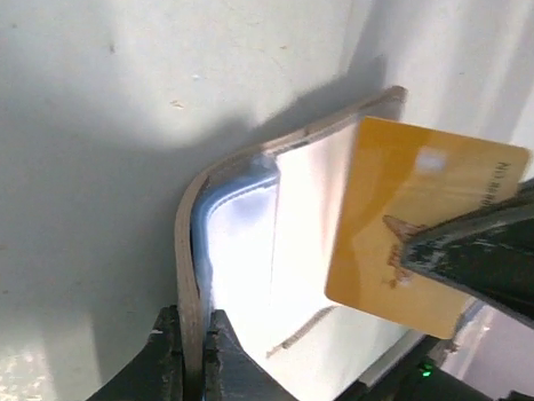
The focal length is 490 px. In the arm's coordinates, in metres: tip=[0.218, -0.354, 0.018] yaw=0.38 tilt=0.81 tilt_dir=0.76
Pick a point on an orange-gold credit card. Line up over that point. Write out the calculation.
Orange-gold credit card: pixel (427, 174)
Where the gripper would land: (174, 304)
Offset right in the picture: about 0.086 m
Offset up in the picture: about 0.029 m
Picture right, in the arm's axes = (cos(yaw), sin(yaw)) = (cos(0.38), sin(0.38)) = (0.929, 0.371)
Picture up, in the arm's axes = (-sin(yaw), cos(yaw)) = (-0.371, 0.929)
Move = offset right * picture right + offset up * picture up = 0.086 * (0.929, 0.371) + 0.029 * (-0.371, 0.929) = (0.069, 0.059) m
New position = tip + move = (0.218, -0.354) + (0.069, 0.059) = (0.287, -0.295) m
Distance to move = sqrt(0.069^2 + 0.059^2) = 0.091 m
Already lined up (within 0.02 m)? 0.091 >= 0.02, so no
